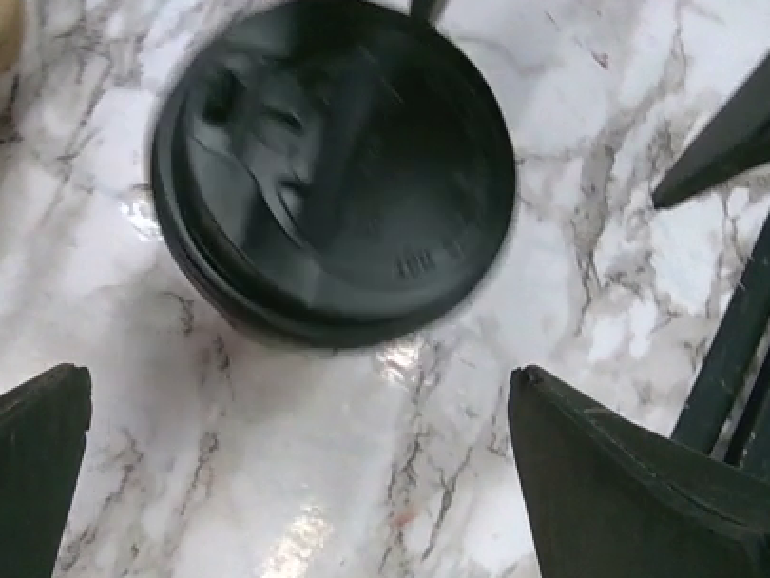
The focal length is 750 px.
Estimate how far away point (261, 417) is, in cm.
28.2
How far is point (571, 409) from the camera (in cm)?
11.5
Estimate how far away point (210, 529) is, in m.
0.272
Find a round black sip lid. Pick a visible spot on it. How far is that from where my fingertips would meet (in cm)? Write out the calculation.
Where the fingertips would meet: pixel (296, 382), depth ≈ 14.9 cm
Round black sip lid: pixel (333, 185), depth ≈ 16.8 cm
Forward = object depth − fingertip depth = 16.8 − 14.9 = 1.9 cm
Right of the fingertips ≈ 0.8 cm
Down from the fingertips ≈ -4.2 cm
Total distance = √(forward² + right² + down²) = √(1.9² + 0.8² + (-4.2)²) = 4.7 cm
